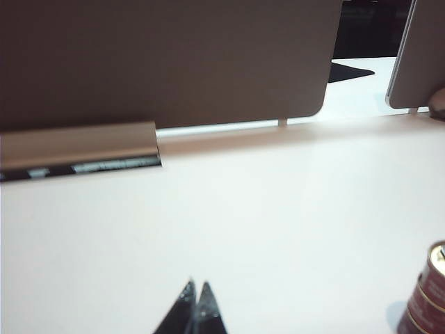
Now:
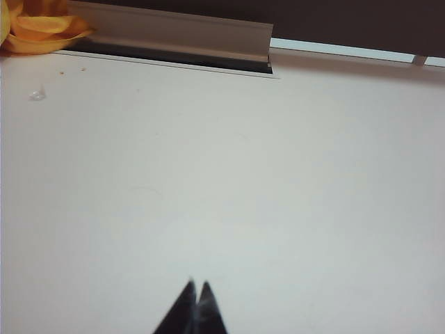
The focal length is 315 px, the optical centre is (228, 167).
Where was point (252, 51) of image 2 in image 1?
[143, 145]
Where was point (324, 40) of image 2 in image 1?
[203, 123]
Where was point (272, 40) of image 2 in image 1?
[157, 132]
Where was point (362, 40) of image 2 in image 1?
[233, 118]
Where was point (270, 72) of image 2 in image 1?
[160, 164]
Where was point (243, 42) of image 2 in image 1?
[133, 139]
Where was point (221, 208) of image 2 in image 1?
[120, 323]
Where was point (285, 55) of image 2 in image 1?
[173, 141]
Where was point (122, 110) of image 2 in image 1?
[19, 245]
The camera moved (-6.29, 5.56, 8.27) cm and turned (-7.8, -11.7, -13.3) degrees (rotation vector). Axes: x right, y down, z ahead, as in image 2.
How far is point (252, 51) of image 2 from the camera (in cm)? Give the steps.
Match in image 1: (143, 145)
Lens distortion: small
Without the rotation = (143, 145) rotated by (7.8, 11.7, 13.3) degrees = (220, 91)
Disparity in y = 91 - 51 = 40 px
Pixels from centre = 91 - 167 = -76 px
Depth = (focal length * move down - pixels from centre * move ahead) / disparity = (315 * 5.56 - (-76) * 8.27) / 40 = (1751.4 - (-628.52)) / 40 = 2379.92 / 40 = 59.5 cm
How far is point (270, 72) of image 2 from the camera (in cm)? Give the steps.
Match in image 1: (160, 164)
Lens distortion: small
Without the rotation = (160, 164) rotated by (7.8, 11.7, 13.3) degrees = (232, 113)
Disparity in y = 113 - 72 = 41 px
Pixels from centre = 113 - 167 = -54 px
Depth = (focal length * move down - pixels from centre * move ahead) / disparity = (315 * 5.56 - (-54) * 8.27) / 41 = (1751.4 - (-446.58)) / 41 = 2197.98 / 41 = 53.6 cm
